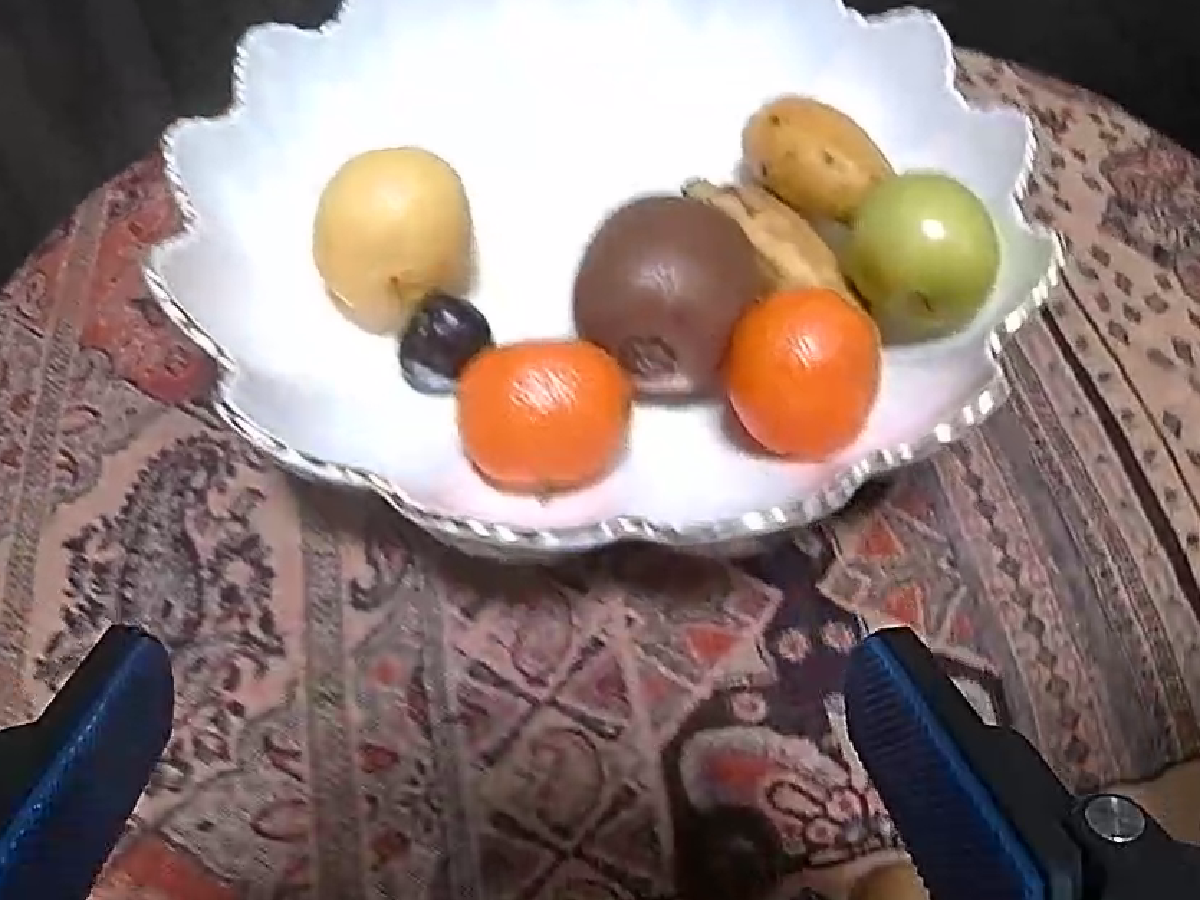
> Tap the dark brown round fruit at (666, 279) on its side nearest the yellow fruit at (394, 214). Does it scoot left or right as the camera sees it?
right
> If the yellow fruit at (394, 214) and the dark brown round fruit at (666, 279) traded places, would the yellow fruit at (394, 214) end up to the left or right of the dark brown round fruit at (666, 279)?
right
